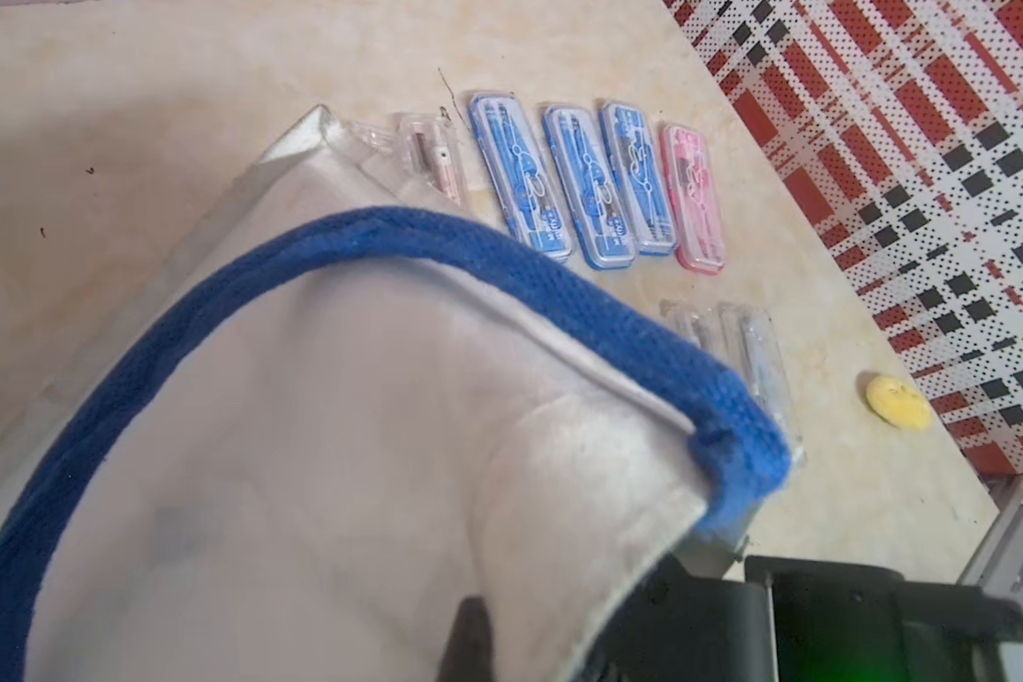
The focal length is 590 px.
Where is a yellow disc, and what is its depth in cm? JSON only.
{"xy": [896, 400], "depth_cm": 59.3}
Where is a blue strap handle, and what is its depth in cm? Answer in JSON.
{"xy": [737, 445], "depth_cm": 9.4}
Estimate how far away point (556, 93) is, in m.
0.600
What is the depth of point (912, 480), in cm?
58.2
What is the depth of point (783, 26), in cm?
71.3
